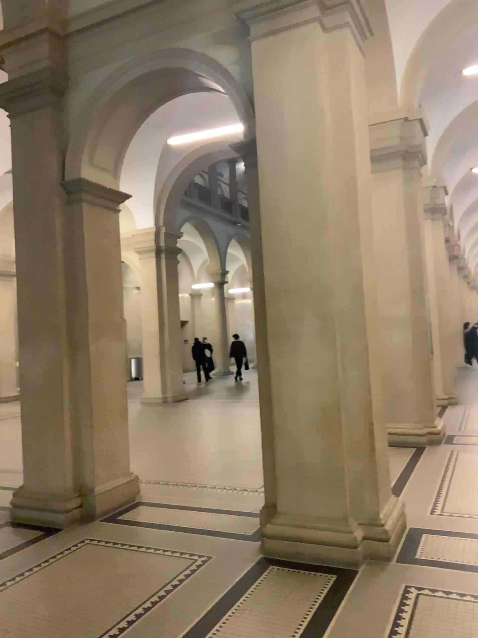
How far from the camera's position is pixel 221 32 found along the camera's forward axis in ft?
14.7

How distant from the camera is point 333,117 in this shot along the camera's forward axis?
4055 mm

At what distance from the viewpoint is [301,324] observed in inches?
155

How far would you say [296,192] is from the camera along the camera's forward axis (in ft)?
13.0

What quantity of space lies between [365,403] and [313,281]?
99 cm

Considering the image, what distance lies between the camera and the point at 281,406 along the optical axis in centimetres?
399

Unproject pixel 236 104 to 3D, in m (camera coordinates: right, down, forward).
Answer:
(-0.01, -1.71, 4.38)

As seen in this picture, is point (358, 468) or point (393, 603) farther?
point (358, 468)

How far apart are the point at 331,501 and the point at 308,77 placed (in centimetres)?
313

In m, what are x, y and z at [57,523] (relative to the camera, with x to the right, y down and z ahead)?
(-1.55, 1.81, 4.57)

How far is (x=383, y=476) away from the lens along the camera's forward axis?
3.97 metres

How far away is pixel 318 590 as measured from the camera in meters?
3.33

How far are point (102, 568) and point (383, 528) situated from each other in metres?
2.05

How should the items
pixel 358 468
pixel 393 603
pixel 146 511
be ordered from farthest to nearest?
pixel 146 511 → pixel 358 468 → pixel 393 603

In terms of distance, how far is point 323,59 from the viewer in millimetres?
4051

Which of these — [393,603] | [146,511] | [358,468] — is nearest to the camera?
[393,603]

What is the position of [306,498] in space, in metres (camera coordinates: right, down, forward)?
(0.50, 1.36, 3.88)

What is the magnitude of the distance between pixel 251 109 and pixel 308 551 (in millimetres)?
3380

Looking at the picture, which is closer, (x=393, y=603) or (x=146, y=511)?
(x=393, y=603)

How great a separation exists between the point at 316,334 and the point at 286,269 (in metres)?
0.54

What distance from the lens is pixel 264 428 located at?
4.02 m

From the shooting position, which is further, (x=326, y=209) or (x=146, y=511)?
(x=146, y=511)

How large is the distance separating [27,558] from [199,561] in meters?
1.30
